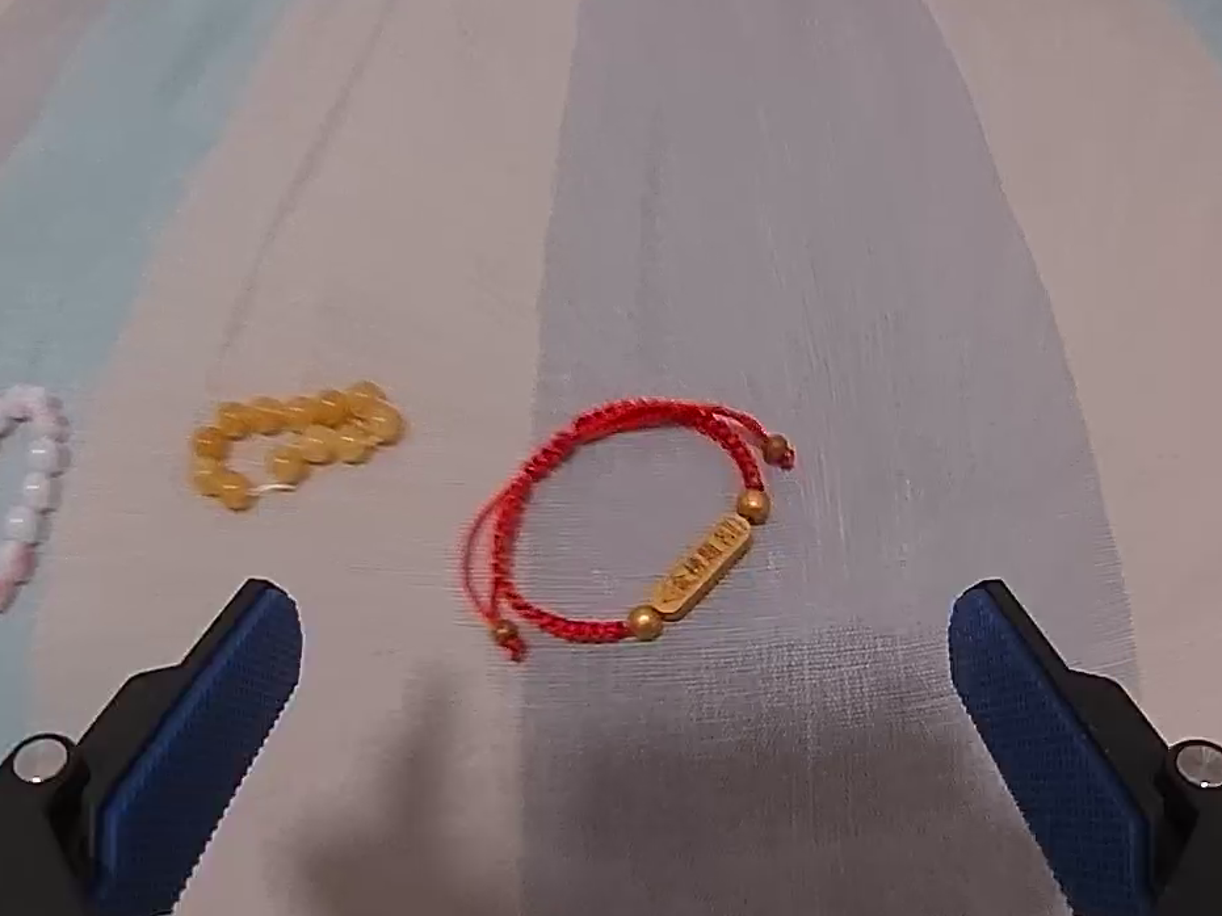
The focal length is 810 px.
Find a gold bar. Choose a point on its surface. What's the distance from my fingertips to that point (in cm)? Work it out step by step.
Where the fingertips would meet: pixel (639, 591), depth ≈ 12.9 cm
Gold bar: pixel (725, 546), depth ≈ 18.0 cm
Forward = object depth − fingertip depth = 18.0 − 12.9 = 5.1 cm
Right of the fingertips ≈ 2.0 cm
Down from the fingertips ≈ 0.4 cm
Total distance = √(forward² + right² + down²) = √(5.1² + 2.0² + 0.4²) = 5.5 cm
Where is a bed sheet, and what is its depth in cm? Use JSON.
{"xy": [520, 37], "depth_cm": 29.7}
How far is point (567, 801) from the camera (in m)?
0.157
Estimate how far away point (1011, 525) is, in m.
0.181
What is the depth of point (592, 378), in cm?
21.1
